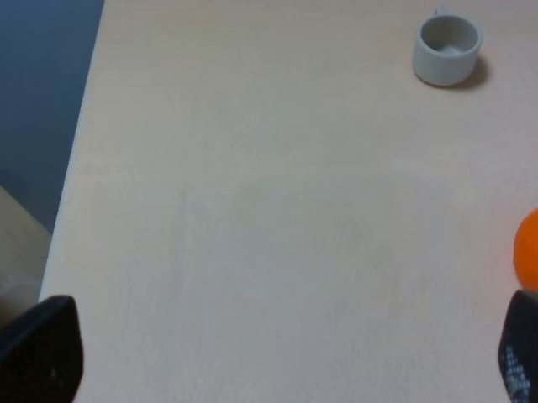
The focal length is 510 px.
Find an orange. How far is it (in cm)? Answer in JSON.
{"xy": [525, 243], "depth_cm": 35.0}
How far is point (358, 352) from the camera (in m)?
0.35
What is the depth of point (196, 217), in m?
0.41
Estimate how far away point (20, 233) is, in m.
1.04
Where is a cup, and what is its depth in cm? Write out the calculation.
Position in the image: (449, 38)
Edges: (430, 83), (460, 16)
Apparent size = sqrt((460 - 430)**2 + (83 - 16)**2) = 73 px
Actual size ~ 6.4 cm
Depth = focal length * actual size / apparent size = 510 * 6.4 / 73 = 44.7 cm
